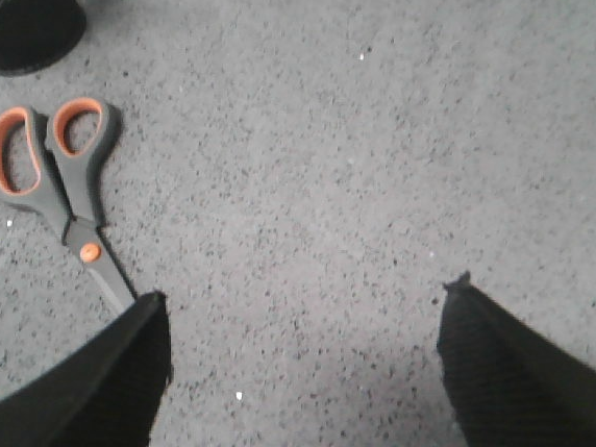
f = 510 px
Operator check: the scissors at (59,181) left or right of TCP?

Confirmed: left.

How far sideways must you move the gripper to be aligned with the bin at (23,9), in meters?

From here, 0.182 m left.

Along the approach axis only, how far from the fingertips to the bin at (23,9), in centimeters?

Close to 25.7 cm.

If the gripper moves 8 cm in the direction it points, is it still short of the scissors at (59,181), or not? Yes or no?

Yes

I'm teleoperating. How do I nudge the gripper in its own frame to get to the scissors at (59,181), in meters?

Move 0.142 m left, 0.032 m down and 0.184 m forward.

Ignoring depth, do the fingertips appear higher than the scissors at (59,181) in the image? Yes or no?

No.

